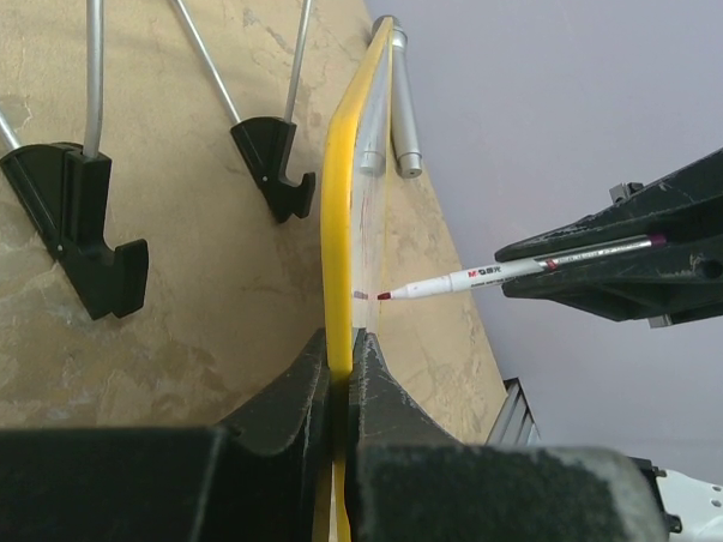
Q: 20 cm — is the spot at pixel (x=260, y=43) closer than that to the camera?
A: No
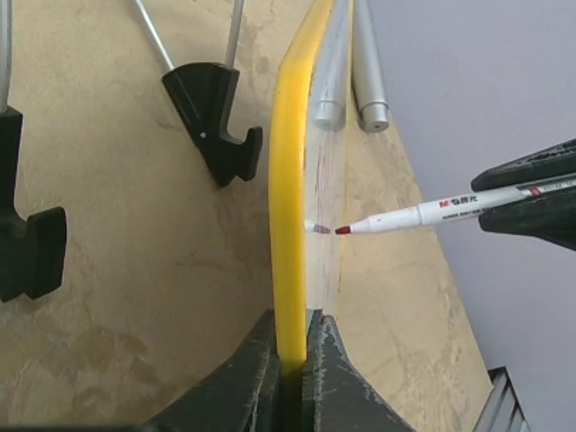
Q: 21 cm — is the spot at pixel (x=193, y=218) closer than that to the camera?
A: No
